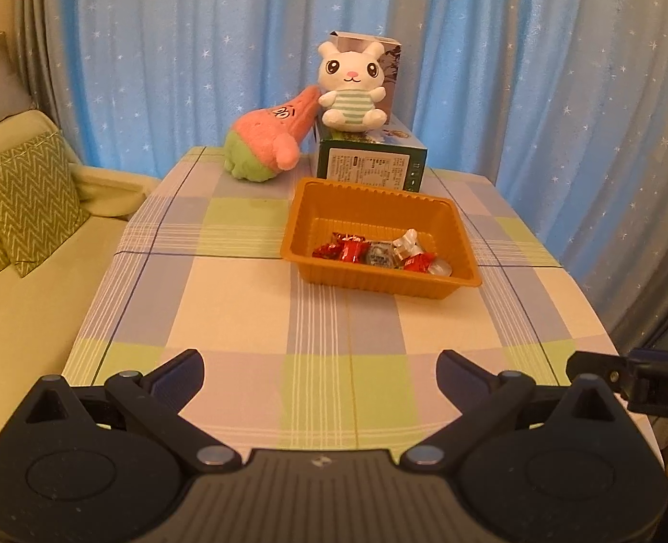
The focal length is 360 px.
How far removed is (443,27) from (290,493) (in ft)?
3.177

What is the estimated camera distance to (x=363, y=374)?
0.400 meters

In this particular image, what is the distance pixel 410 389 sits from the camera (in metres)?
0.390

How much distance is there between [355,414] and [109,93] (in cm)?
130.6

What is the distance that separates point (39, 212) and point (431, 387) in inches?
47.13

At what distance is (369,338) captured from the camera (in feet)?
1.449

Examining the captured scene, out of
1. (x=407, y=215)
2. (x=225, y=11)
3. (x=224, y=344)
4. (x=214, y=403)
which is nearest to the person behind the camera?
(x=214, y=403)

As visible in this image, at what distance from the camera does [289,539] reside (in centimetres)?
4.1

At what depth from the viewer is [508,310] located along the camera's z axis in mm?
508

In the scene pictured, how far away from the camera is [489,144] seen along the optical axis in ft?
2.800

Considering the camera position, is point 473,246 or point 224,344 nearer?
point 224,344

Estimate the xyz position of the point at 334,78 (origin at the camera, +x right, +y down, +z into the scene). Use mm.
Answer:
(3, -347, 581)

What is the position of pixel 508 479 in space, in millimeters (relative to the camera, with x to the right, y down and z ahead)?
(31, 36, 50)

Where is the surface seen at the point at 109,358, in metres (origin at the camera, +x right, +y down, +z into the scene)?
(-0.266, 0.105, 0.358)

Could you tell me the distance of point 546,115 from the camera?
816 millimetres

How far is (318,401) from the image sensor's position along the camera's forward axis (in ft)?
1.201

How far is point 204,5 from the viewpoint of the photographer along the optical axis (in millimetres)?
748

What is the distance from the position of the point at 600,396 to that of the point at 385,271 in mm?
379

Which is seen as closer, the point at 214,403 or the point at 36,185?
the point at 214,403

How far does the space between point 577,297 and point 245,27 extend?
1.002 meters

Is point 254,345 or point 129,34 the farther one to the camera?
point 129,34

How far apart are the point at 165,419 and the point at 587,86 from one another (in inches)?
42.97

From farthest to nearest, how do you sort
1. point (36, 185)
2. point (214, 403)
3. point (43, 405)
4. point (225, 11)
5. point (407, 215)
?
point (36, 185), point (225, 11), point (407, 215), point (214, 403), point (43, 405)
